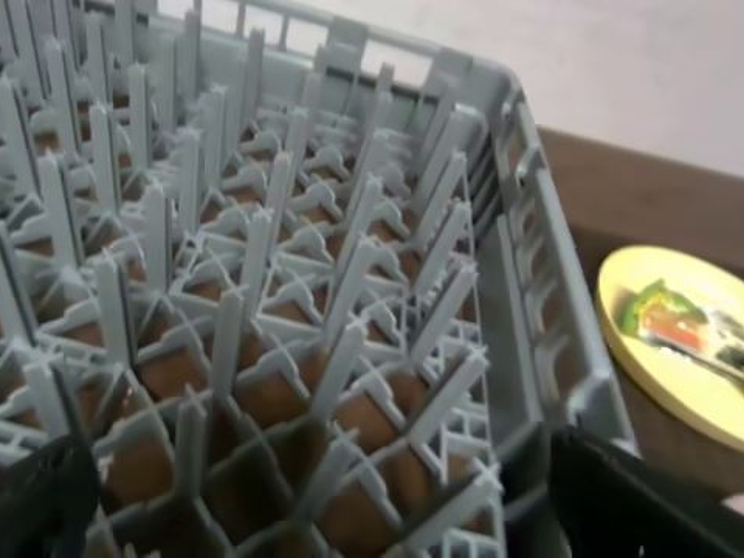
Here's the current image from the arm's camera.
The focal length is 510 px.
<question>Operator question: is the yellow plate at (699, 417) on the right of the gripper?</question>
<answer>yes</answer>
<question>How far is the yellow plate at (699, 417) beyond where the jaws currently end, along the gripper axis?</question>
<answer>182 mm along the approach axis.</answer>
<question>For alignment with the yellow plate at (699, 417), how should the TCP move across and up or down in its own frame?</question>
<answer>You'd move 250 mm to the right and 151 mm down.</answer>
